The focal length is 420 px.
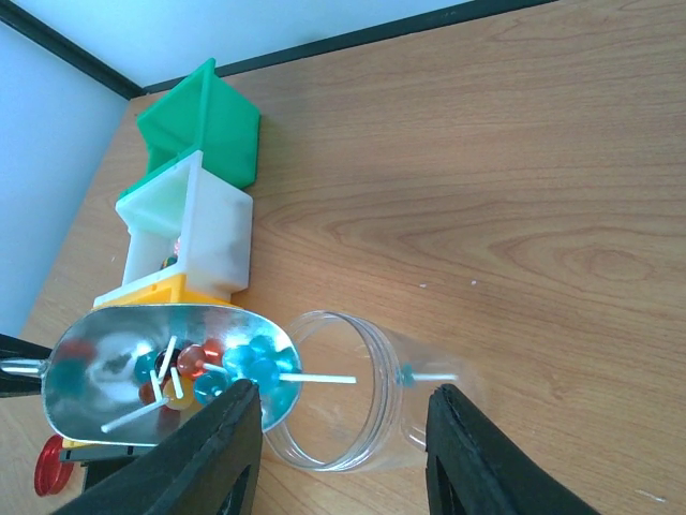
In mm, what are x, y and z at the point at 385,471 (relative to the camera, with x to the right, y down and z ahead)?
(26, 134, 260)

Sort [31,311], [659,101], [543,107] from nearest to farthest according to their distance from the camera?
1. [659,101]
2. [543,107]
3. [31,311]

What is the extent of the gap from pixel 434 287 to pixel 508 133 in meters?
0.118

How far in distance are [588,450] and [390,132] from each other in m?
0.265

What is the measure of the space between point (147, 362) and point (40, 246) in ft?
2.398

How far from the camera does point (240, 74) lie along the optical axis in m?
0.556

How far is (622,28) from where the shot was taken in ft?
0.873

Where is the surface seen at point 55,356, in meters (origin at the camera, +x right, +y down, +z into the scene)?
(-0.128, 0.044, 0.184)

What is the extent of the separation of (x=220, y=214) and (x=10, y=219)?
1.875ft

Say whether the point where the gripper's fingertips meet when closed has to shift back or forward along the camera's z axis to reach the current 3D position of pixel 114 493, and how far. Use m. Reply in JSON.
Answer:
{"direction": "back", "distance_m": 0.045}

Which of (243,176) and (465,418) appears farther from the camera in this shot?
(243,176)

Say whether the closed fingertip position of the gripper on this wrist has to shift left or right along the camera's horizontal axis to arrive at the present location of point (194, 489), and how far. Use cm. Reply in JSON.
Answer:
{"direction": "left", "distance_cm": 2.1}

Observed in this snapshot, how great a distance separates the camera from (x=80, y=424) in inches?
6.93

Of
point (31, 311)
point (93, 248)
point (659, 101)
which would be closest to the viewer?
point (659, 101)

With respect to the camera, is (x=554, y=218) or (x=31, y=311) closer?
(x=554, y=218)

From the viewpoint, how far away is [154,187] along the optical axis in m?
0.412

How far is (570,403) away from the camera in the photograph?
21.5 cm

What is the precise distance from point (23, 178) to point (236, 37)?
47.4cm

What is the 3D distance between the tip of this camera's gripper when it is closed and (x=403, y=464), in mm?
176

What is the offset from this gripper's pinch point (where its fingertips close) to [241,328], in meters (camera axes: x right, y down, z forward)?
(-0.043, -0.004, 0.079)

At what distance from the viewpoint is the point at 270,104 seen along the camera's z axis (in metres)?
0.486

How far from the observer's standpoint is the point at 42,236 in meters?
0.755

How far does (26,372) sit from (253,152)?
310 mm

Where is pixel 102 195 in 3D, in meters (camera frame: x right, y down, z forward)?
(-0.410, -0.103, 0.707)

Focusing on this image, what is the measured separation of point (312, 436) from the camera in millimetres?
297

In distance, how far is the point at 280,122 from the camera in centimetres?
46.1

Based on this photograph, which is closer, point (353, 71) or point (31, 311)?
point (353, 71)
